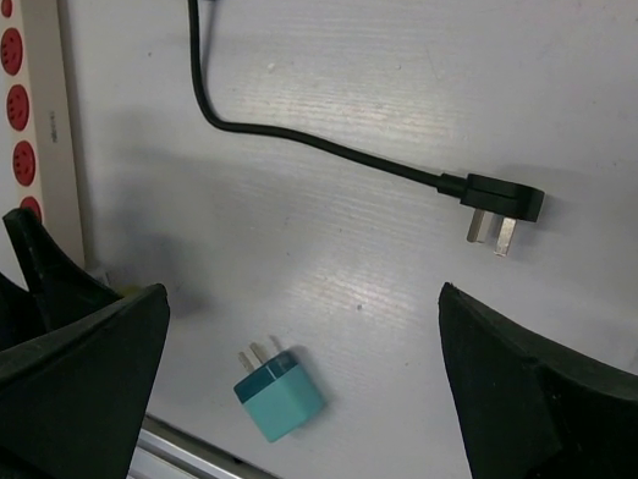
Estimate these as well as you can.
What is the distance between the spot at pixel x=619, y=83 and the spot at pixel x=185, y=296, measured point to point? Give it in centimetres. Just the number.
30.6
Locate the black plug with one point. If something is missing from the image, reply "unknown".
x=504, y=203
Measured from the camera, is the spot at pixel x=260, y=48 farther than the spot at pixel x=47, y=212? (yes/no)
No.
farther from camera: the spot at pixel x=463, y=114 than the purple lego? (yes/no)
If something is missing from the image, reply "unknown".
unknown
